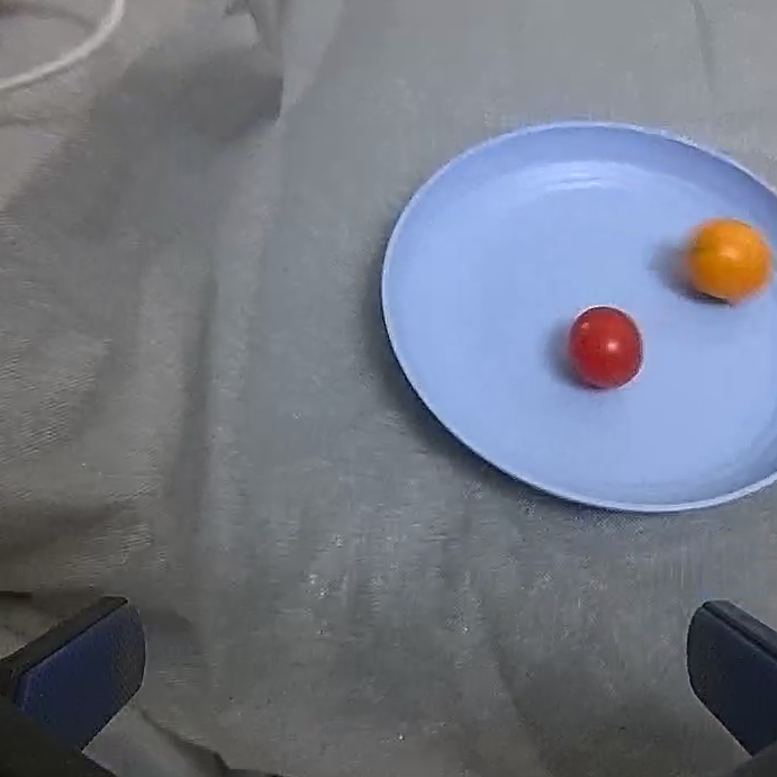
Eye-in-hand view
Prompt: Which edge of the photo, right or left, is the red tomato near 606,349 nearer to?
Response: Right.

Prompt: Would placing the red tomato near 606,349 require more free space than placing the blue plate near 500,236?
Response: No.

